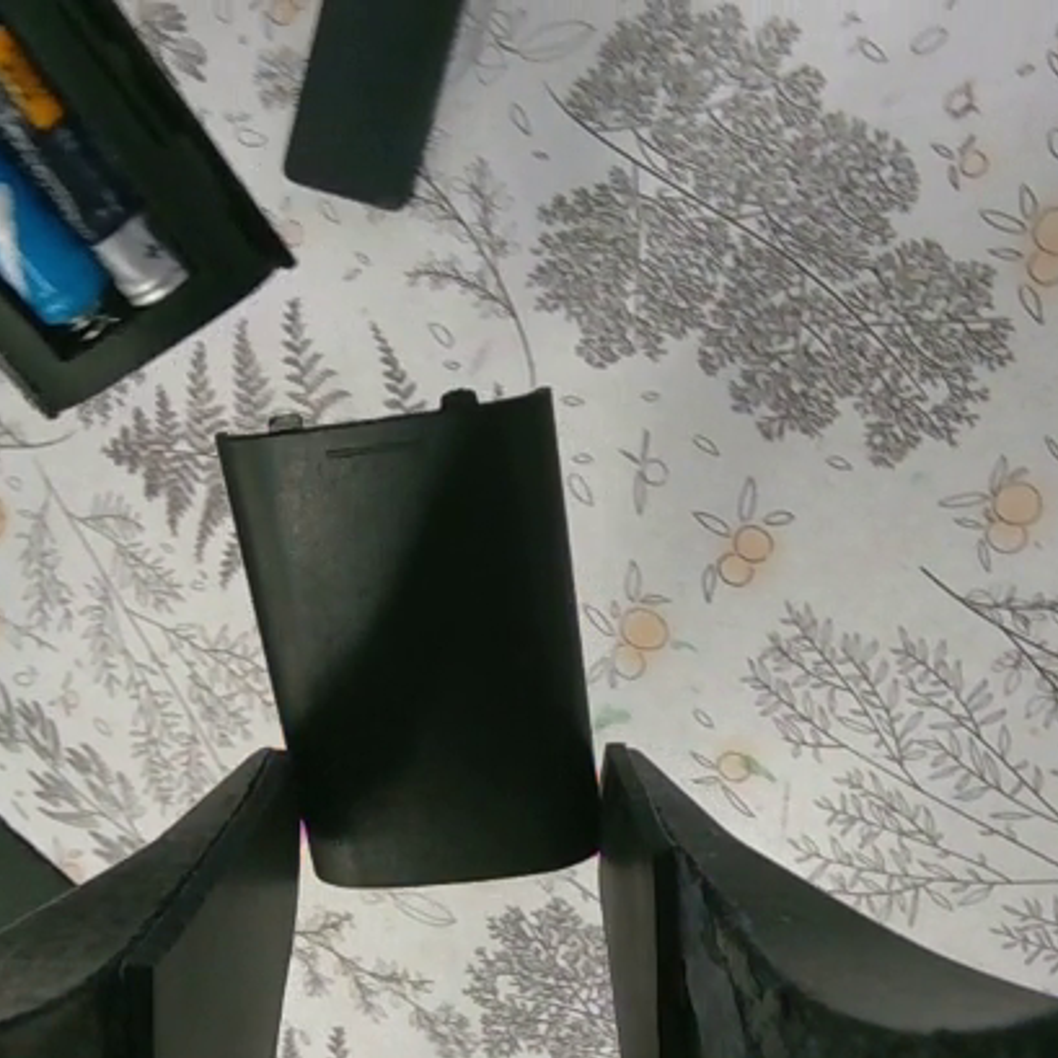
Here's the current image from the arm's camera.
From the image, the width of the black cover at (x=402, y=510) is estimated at 3.8 centimetres.
